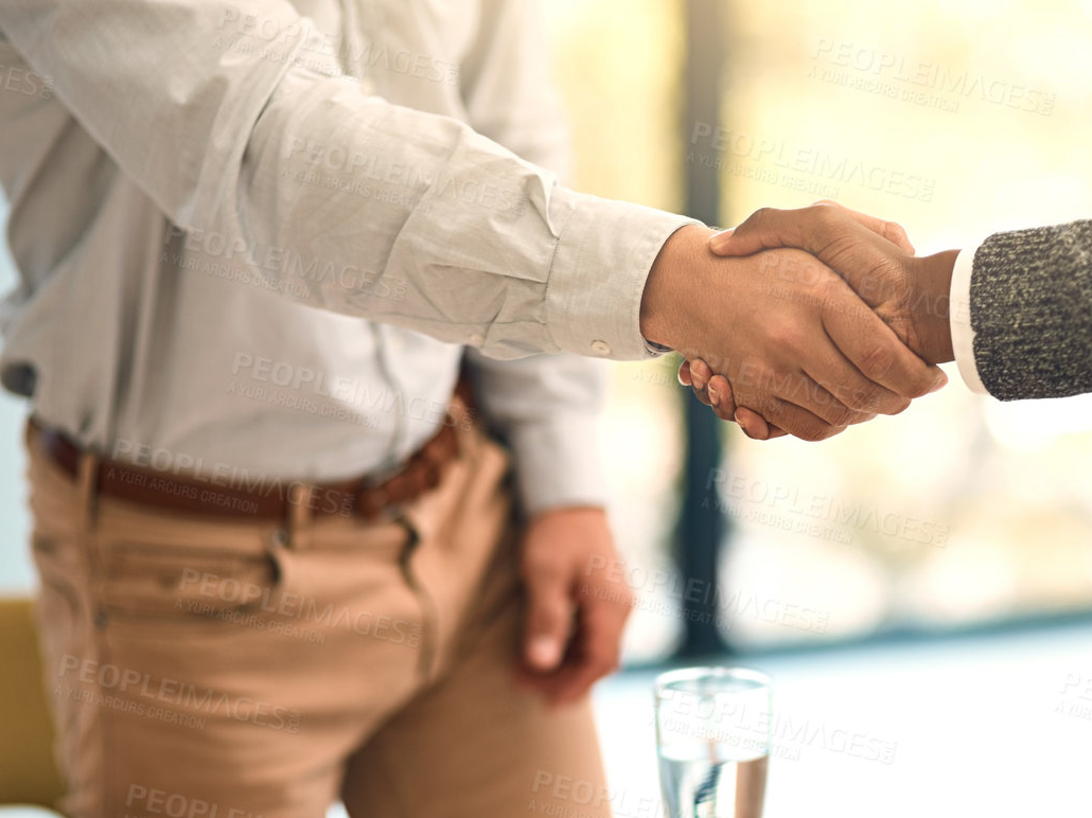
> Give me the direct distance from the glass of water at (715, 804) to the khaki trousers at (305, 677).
approximately 0.43 m
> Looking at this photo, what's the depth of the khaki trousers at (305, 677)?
approximately 1.63 m
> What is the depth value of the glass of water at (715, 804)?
approximately 1.30 m
